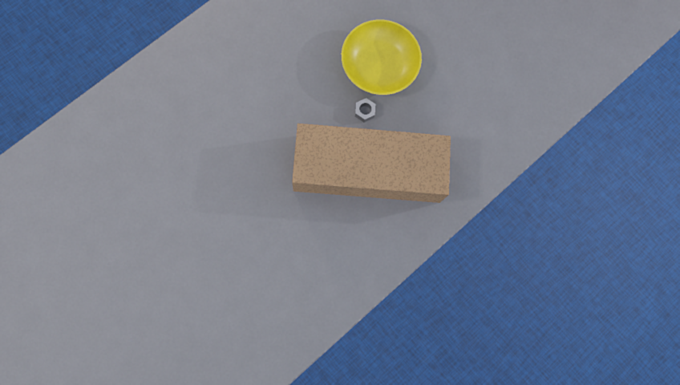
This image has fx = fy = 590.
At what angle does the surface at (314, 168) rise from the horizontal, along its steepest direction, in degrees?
0
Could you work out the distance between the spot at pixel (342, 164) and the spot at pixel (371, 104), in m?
0.136
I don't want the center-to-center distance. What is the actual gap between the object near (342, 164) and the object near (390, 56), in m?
0.071
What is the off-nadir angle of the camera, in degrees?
12
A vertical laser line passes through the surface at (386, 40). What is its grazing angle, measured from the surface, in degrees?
57
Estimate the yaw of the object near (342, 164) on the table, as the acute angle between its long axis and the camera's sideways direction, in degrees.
4
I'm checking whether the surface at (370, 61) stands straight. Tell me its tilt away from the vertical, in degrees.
90
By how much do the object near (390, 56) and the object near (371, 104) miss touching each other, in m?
0.012
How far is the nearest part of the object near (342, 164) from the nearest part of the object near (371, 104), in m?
0.032
